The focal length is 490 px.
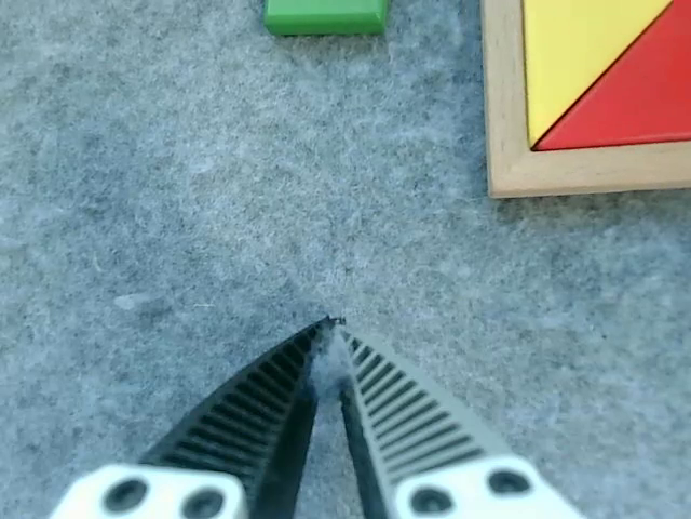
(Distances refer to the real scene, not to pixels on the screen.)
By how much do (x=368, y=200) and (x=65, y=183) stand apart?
0.101m

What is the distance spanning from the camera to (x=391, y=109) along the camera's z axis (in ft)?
0.463

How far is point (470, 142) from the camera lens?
136mm

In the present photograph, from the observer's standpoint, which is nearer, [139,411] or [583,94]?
[583,94]

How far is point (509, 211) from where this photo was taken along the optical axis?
0.132 meters

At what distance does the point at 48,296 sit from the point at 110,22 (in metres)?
0.093

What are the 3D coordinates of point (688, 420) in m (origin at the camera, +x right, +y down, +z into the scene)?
(0.084, 0.039, 0.119)

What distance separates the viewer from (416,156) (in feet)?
0.454

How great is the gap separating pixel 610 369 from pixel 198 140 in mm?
133

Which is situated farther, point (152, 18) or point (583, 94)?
point (152, 18)

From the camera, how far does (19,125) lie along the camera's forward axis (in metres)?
0.166

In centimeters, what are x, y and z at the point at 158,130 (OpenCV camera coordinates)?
(-5.9, -4.1, 15.5)

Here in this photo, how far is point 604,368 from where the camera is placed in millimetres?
124

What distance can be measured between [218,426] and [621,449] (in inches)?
3.87

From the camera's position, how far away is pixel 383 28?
13.9cm

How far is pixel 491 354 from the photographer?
0.424 feet

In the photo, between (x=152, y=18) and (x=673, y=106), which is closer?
(x=673, y=106)

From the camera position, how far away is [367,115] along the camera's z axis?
0.142m

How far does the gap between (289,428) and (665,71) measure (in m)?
0.121

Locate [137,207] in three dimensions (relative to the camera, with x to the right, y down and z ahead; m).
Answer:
(-0.065, -0.016, 0.154)

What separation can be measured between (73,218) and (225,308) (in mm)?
60
